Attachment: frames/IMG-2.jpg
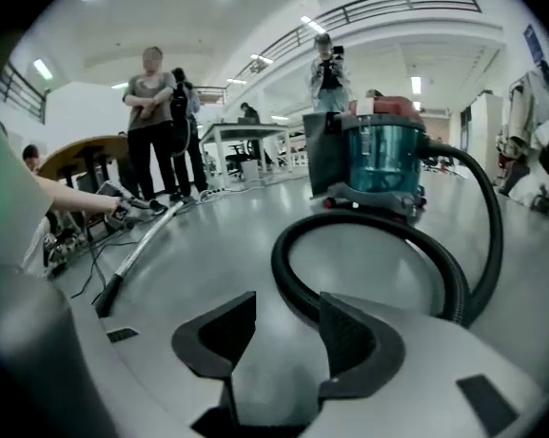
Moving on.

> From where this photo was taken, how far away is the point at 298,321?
About 18.4cm.
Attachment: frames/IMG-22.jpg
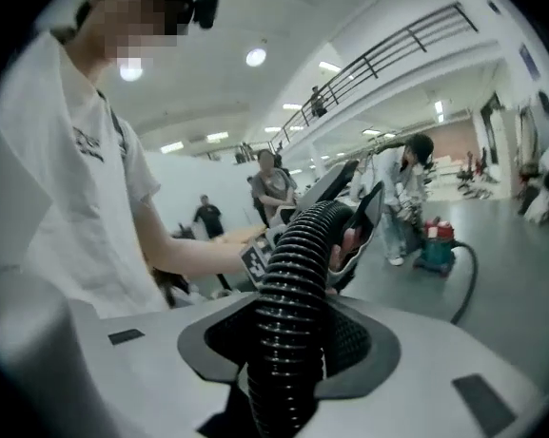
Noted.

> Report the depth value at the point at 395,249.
About 120.2cm.
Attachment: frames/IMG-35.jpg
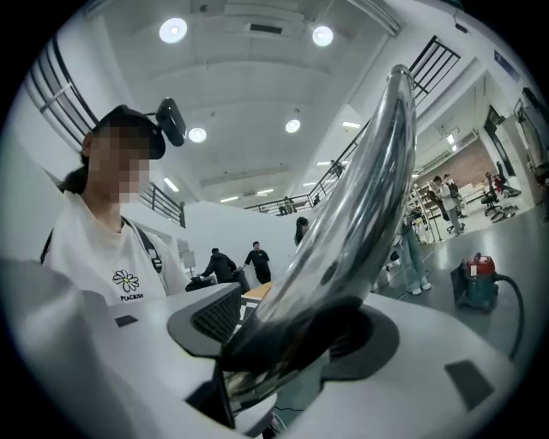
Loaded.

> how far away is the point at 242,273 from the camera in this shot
About 349.6cm.
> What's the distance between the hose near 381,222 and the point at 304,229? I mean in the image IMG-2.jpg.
About 22.7cm.
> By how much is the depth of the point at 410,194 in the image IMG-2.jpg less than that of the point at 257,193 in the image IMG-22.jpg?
123.6cm.
